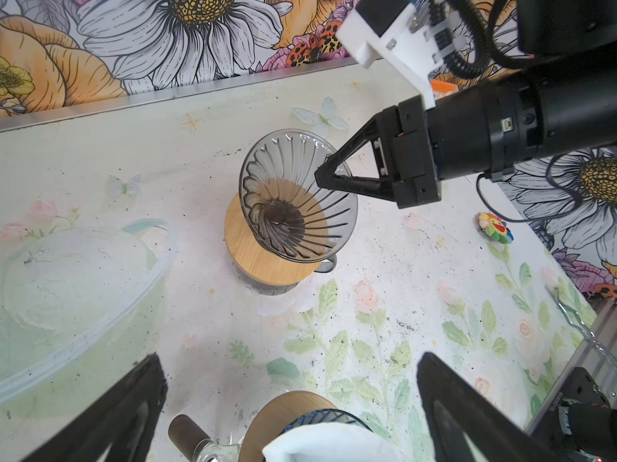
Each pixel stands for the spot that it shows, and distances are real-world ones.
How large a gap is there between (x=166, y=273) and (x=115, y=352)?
0.096 m

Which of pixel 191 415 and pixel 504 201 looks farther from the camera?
pixel 504 201

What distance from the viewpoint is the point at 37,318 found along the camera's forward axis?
274mm

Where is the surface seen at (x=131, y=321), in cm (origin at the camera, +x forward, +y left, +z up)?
(30.3, 21.4, -10.2)

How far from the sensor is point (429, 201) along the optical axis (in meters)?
0.177

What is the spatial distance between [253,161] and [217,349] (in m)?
0.232

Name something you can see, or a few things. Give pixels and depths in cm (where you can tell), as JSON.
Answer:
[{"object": "ribbed glass dripper", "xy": [292, 191]}, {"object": "white paper coffee filter", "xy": [323, 444], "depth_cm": 15.3}]

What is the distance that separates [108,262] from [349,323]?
0.335 meters

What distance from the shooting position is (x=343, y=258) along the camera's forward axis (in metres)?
0.427

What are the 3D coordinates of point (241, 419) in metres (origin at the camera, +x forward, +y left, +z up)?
(0.310, 0.080, -0.208)

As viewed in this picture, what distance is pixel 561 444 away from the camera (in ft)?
1.416

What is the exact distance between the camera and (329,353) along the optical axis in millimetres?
369

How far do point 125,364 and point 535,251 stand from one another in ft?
2.488

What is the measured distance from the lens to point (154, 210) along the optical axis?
13.97 inches

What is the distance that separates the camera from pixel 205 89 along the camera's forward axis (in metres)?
0.465

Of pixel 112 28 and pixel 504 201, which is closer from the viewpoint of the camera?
pixel 112 28

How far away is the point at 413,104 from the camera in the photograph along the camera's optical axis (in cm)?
16.2

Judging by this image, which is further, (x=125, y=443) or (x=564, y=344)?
(x=564, y=344)
